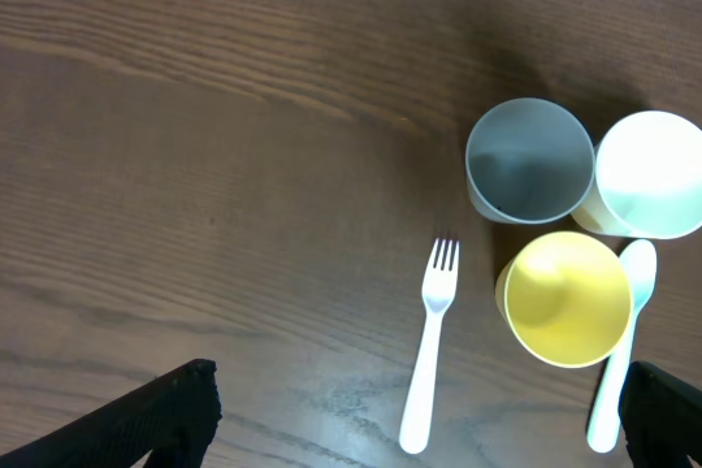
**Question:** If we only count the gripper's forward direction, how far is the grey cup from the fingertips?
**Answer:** 24 cm

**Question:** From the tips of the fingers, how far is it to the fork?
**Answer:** 23 cm

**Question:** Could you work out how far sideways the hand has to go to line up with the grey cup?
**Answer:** right by 9 cm

